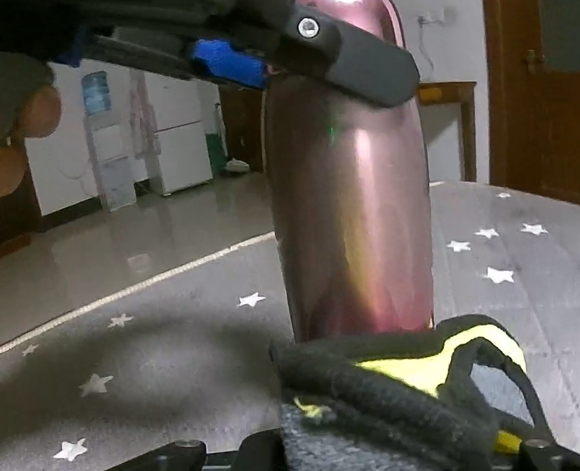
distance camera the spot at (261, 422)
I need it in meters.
around 0.21m

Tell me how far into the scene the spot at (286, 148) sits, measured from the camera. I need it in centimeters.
around 14cm

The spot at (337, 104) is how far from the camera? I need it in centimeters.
around 13cm

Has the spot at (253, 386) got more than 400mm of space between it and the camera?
nope

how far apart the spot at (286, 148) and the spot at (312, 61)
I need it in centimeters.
around 3cm

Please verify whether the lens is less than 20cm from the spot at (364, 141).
yep

